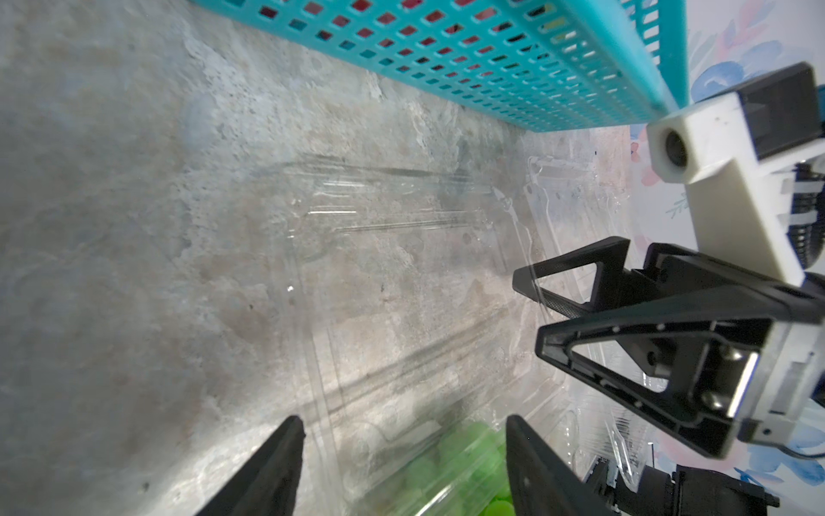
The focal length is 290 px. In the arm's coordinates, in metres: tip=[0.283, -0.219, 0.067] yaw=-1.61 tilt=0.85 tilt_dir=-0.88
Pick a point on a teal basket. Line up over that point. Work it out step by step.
Teal basket: pixel (548, 65)
Going straight down, the gripper lands at: (331, 382)
Error right in the image ≈ 0.068 m
Error up in the image ≈ 0.136 m
Image right, in the arm's axes = (cos(yaw), sin(yaw)) = (cos(-1.61), sin(-1.61)) = (-0.039, -0.999)
Image up, in the arm's axes = (-sin(yaw), cos(yaw)) = (0.999, -0.039)
Move = error right × image right + error up × image up = 0.068 × (-0.039, -0.999) + 0.136 × (0.999, -0.039) = (0.133, -0.073) m
Goal = tip + move = (0.283, -0.219) + (0.133, -0.073) = (0.416, -0.292) m
Length of the move = √(0.133² + (-0.073)²) = 0.152 m
Lined up before moving (within 0.02 m)? 0.152 ≥ 0.02, so no
